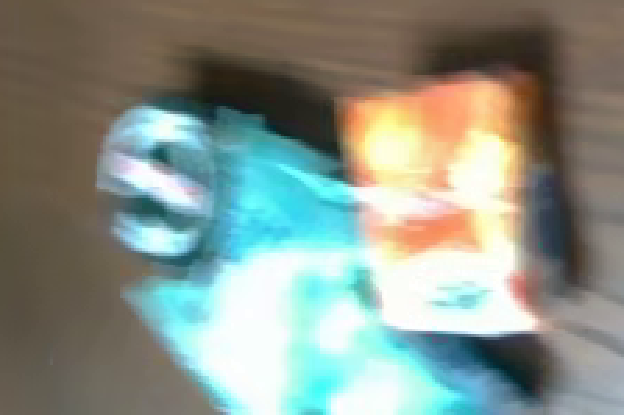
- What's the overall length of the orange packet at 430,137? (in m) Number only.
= 0.074
